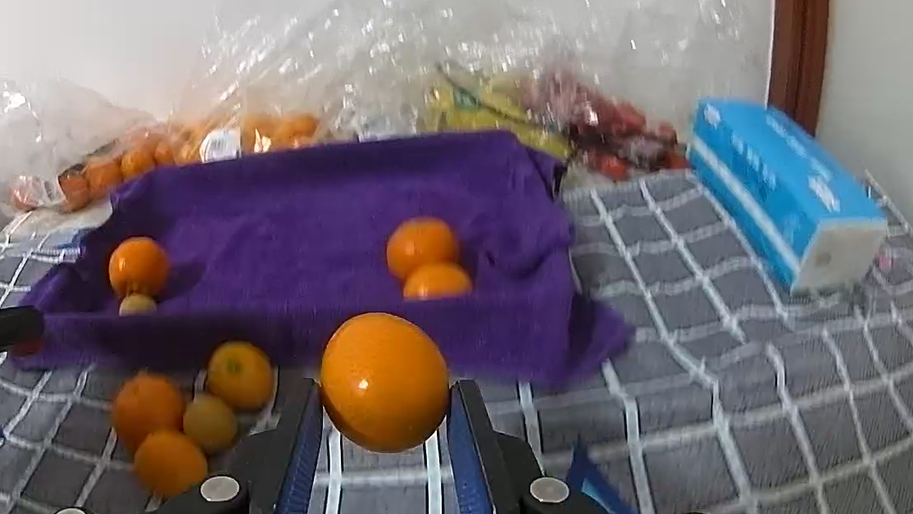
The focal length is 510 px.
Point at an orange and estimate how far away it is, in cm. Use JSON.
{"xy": [381, 368], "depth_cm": 11.2}
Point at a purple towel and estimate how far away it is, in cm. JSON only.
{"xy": [272, 243], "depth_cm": 35.9}
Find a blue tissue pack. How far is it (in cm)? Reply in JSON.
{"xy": [800, 209], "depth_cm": 21.9}
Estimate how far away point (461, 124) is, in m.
0.42
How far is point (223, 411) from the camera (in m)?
0.22
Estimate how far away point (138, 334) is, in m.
0.26
